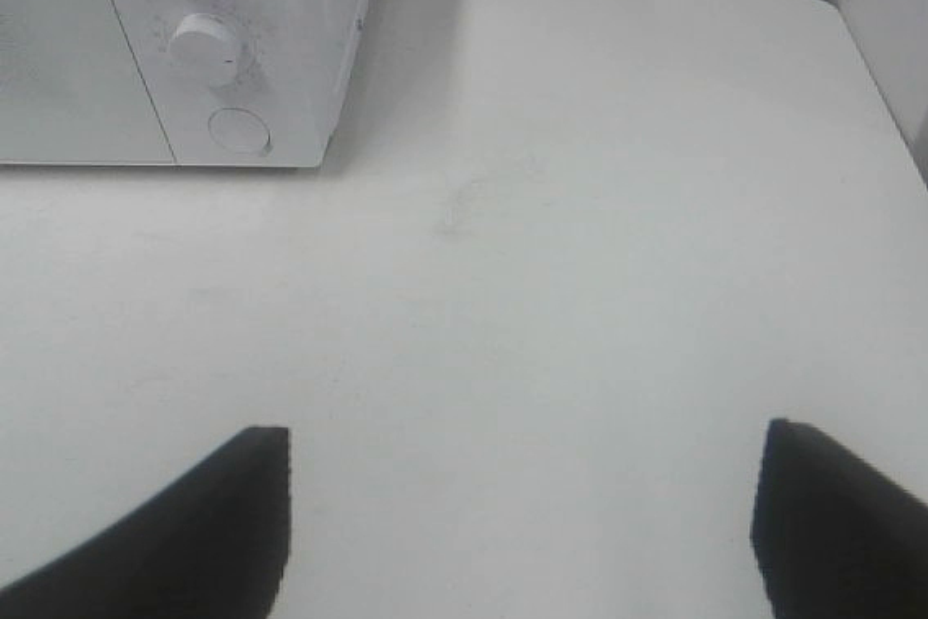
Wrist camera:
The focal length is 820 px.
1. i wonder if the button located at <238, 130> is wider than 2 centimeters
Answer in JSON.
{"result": true}
